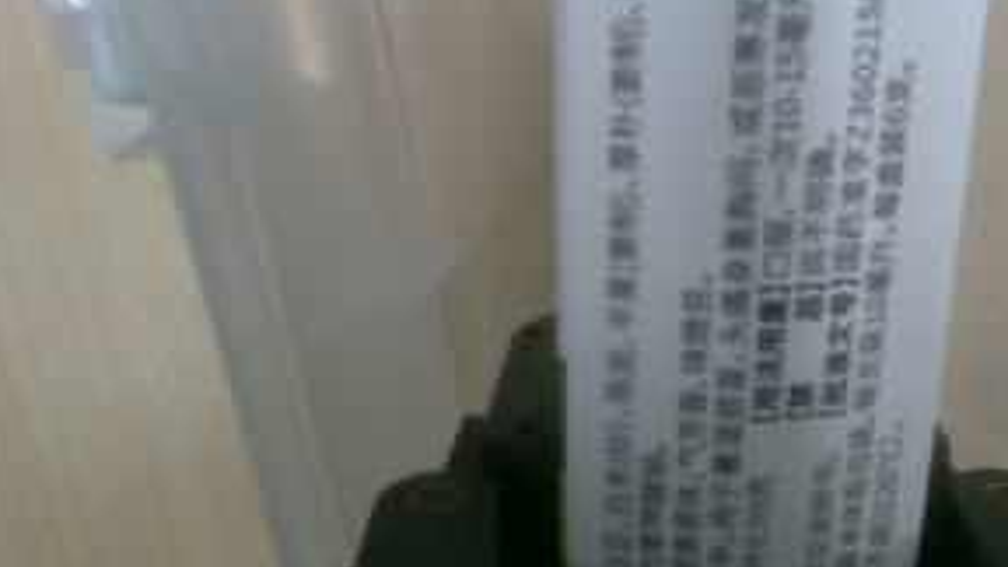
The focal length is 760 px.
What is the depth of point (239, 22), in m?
0.180
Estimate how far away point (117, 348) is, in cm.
19.7
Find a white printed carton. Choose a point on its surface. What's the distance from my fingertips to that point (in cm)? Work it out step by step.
Where the fingertips would meet: pixel (667, 365), depth ≈ 11.2 cm
White printed carton: pixel (778, 253), depth ≈ 5.9 cm
Ahead = object depth − fingertip depth = 5.9 − 11.2 = -5.3 cm
Right of the fingertips ≈ 0.4 cm
Down from the fingertips ≈ -1.2 cm
Total distance = √(ahead² + right² + down²) = √((-5.3)² + 0.4² + (-1.2)²) = 5.4 cm
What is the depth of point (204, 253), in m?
0.193
